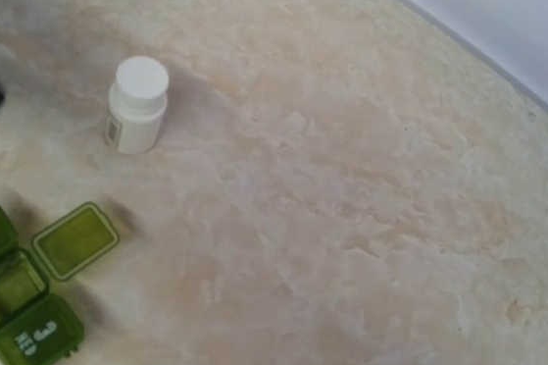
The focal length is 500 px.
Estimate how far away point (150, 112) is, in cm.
26.5
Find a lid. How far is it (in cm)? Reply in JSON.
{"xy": [43, 336], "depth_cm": 22.0}
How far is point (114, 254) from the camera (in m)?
0.273
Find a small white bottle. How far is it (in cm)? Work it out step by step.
Location: (138, 100)
Edges: (109, 102), (165, 108)
Apparent span = √((165 - 109)² + (108 - 102)²) = 56 px
True span ≈ 3.1 cm
Distance from the camera = focal length × true span / apparent span = 500 × 3.1 / 56 = 27.7 cm
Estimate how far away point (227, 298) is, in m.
0.286
